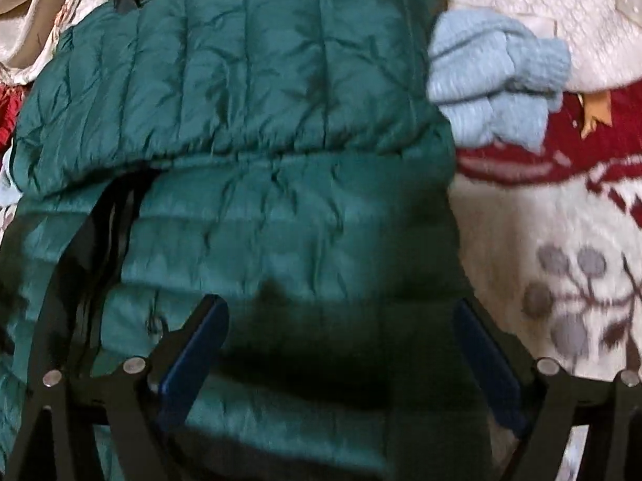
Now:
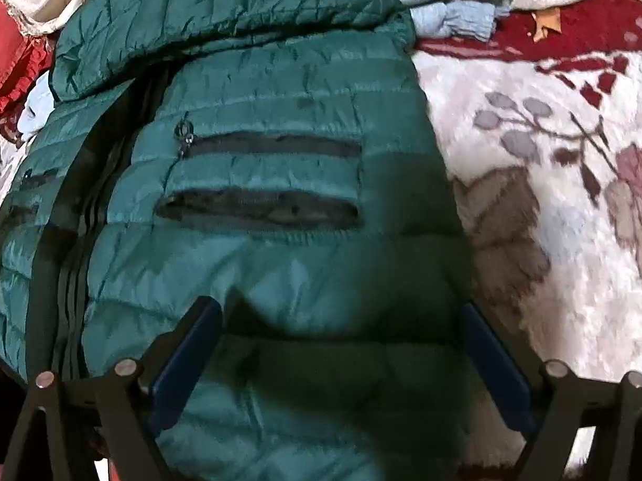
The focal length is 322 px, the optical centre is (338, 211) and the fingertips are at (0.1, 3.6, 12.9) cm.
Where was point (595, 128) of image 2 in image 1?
out of view
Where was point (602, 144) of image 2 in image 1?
out of view
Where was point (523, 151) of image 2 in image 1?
[573, 346]
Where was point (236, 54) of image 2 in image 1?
[216, 181]
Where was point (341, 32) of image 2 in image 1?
[358, 156]
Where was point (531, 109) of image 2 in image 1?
[586, 267]
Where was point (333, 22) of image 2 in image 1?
[346, 146]
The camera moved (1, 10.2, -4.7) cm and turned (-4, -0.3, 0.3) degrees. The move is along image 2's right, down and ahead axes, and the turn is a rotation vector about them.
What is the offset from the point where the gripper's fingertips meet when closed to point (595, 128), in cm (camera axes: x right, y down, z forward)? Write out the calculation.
In image 1: out of view, so can't triangulate
Estimated depth ≈ 19.8 cm
Right of the camera ≈ 21.5 cm
Down from the camera ≈ -7.0 cm
From the fingertips = (right, down, depth) − fingertips = (21.5, -7.0, 19.8) − (0.1, 3.6, 12.9) = (21.4, -10.6, 6.9) cm
Between the fingers? no
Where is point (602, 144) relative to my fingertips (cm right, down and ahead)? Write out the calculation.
In image 1: out of view, so can't triangulate
Estimated depth ≈ 18.8 cm
Right of the camera ≈ 21.1 cm
Down from the camera ≈ -5.3 cm
From the fingertips = (right, down, depth) − fingertips = (21.1, -5.3, 18.8) − (0.1, 3.6, 12.9) = (21.0, -8.9, 5.9) cm
Between the fingers? no
